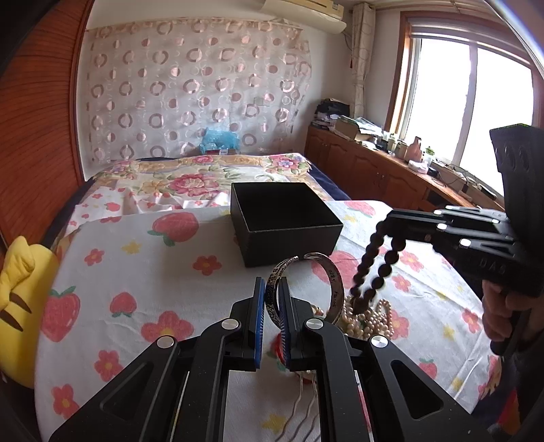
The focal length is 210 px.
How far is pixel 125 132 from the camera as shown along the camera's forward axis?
145.4 centimetres

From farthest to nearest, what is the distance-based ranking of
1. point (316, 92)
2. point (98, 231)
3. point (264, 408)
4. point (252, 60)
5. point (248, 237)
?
point (316, 92)
point (252, 60)
point (98, 231)
point (248, 237)
point (264, 408)

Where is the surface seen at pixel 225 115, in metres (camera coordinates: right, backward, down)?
(-0.450, -1.789, -1.137)

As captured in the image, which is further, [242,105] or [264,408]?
[242,105]

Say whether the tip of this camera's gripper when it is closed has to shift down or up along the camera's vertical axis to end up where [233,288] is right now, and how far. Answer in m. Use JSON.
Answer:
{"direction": "down", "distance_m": 0.030}

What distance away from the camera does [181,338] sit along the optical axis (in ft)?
0.552

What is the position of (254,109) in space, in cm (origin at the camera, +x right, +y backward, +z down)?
(-17.0, -182.7, -120.9)

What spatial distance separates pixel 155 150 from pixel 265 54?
1.422 metres

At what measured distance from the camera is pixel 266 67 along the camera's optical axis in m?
1.572

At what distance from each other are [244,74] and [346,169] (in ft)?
4.328

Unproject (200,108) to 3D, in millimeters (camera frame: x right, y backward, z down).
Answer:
(-674, -1645, -1160)

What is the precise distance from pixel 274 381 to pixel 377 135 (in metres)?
1.970

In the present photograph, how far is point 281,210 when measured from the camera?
1.152ft

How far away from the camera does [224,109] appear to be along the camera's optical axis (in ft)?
5.736

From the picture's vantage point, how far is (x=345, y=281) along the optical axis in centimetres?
26.0

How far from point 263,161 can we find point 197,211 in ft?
3.703

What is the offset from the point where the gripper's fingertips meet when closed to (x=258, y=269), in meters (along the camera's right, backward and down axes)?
(-0.016, -0.128, 0.013)

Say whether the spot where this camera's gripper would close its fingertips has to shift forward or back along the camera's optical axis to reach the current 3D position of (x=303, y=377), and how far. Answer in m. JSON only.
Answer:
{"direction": "forward", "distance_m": 0.019}

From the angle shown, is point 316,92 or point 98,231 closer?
point 98,231

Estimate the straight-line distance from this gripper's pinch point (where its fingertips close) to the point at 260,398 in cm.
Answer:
10.7

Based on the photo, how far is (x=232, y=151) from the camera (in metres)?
1.844

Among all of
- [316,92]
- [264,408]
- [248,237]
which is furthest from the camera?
[316,92]

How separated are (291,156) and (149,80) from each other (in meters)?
1.485

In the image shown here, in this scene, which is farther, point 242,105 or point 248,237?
point 242,105

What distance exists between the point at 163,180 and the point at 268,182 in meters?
0.958

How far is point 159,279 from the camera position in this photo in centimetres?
21.8

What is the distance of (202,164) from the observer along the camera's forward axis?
122.5cm
